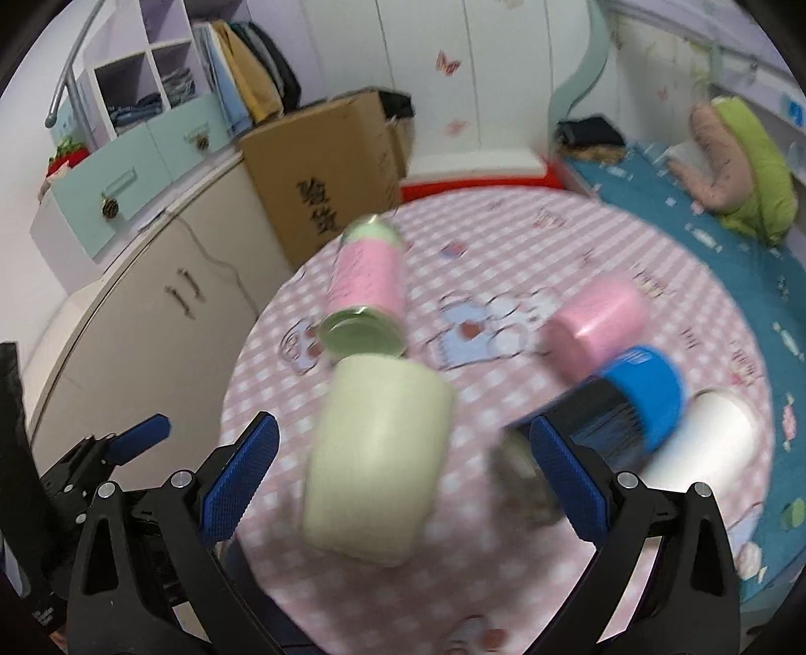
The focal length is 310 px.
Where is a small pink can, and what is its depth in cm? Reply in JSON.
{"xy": [365, 310], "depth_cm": 21.2}
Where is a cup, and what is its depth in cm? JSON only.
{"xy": [379, 451], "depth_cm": 13.3}
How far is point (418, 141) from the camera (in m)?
1.405
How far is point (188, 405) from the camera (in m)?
0.675
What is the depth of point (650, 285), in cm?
24.9
